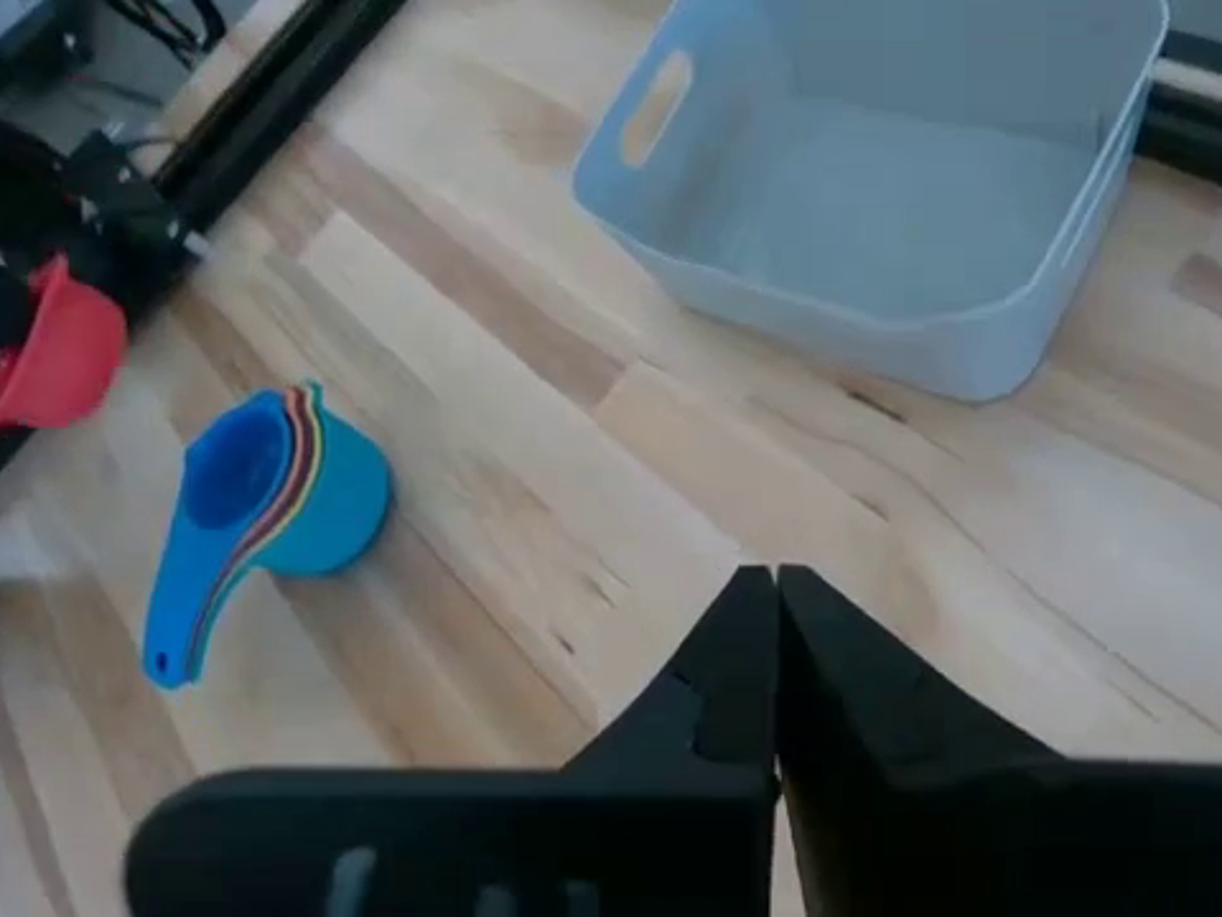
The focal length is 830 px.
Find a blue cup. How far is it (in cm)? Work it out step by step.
Pixel: (286, 475)
Edges: (153, 589), (358, 434)
Size in the image = √((358 − 153)² + (589 − 434)²) = 257 px
Actual size ≈ 11.4 cm
Distance = focal length × actual size ÷ size in the image = 830 × 11.4 ÷ 257 = 36.8 cm
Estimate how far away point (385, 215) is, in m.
0.521
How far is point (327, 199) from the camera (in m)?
0.551
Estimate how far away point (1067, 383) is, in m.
0.318
